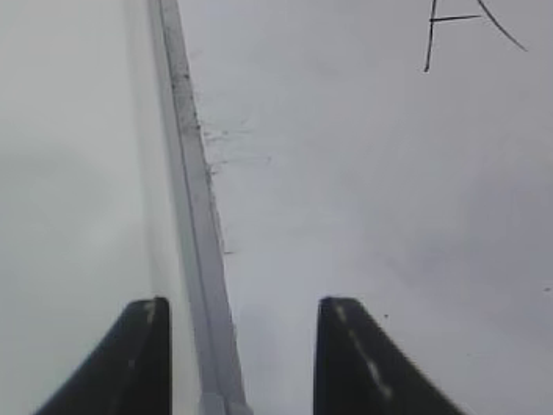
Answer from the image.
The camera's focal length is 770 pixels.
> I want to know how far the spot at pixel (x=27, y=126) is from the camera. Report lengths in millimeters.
It's about 405 mm away.
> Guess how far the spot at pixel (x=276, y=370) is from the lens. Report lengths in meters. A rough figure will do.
0.33 m.
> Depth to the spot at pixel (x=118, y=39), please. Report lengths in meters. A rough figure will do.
It's 0.45 m away.
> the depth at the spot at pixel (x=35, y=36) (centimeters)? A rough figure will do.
About 44 cm from the camera.
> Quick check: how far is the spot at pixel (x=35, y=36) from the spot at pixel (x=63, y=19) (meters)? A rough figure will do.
I get 0.02 m.
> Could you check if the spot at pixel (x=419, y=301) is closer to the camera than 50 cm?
yep
